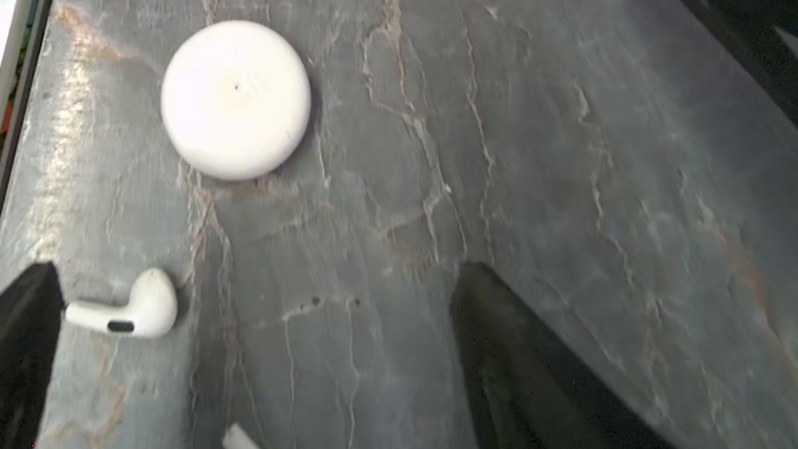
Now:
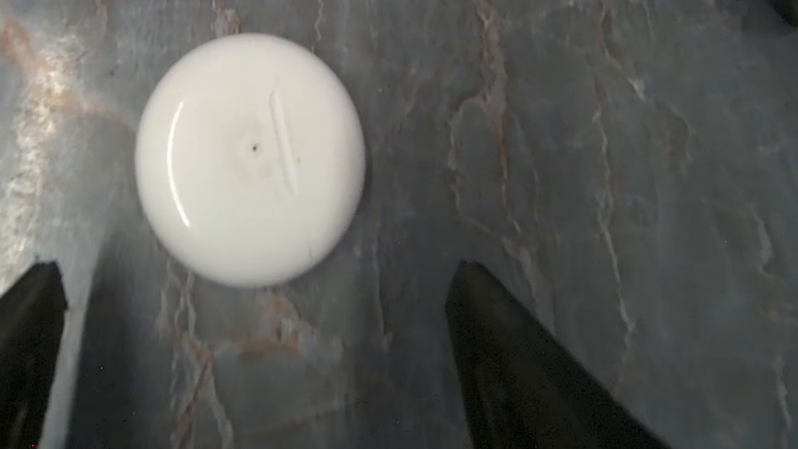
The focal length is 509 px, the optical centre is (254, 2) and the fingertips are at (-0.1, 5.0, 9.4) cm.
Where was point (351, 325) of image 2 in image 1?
[303, 173]
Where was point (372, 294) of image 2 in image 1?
[316, 153]
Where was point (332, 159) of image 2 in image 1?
[289, 89]
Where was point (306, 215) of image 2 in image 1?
[275, 123]
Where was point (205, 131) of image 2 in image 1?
[202, 78]
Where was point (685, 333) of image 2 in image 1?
[529, 163]
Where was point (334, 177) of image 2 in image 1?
[291, 99]
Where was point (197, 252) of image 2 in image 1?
[200, 157]
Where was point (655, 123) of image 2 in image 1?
[505, 33]
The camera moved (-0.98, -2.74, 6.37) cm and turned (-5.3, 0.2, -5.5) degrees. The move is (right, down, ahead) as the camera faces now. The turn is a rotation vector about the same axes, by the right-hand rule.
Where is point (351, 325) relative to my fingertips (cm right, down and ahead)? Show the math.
Match in image 1: (303, 173)
Lens distortion: small
With the camera's turn undone = (303, 173) rotated by (5.3, -0.2, 5.5) degrees = (286, 126)
Disparity in y = 126 - 325 = -199 px
Pixels from centre = 126 - 2 = 124 px
Depth = (focal length * move down - pixels from centre * move ahead) / disparity = (509 * (-2.74) - 124 * 6.37) / (-199) = (-1394.66 - 789.88) / (-199) = -2184.54 / (-199) = 11.0 cm
Right of the camera ~ 2.1 cm
Down from the camera ~ 6.6 cm
Offset = (right, down, depth) - fingertips = (2.1, 6.6, 11.0) - (-0.1, 5.0, 9.4) = (2.2, 1.6, 1.6) cm
Is that point where the fingertips would close? no
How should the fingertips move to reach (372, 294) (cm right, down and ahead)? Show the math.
Match in image 1: (316, 153)
Lens distortion: small
With the camera's turn undone = (316, 153) rotated by (5.3, -0.2, 5.5) degrees = (301, 108)
Disparity in y = 108 - 294 = -186 px
Pixels from centre = 108 - 2 = 106 px
Depth = (focal length * move down - pixels from centre * move ahead) / disparity = (509 * (-2.74) - 106 * 6.37) / (-186) = (-1394.66 - 675.22) / (-186) = -2069.88 / (-186) = 11.1 cm
Right of the camera ~ 2.6 cm
Down from the camera ~ 6.0 cm
Offset = (right, down, depth) - fingertips = (2.6, 6.0, 11.1) - (-0.1, 5.0, 9.4) = (2.7, 1.0, 1.7) cm
Is that point where the fingertips would close? maybe
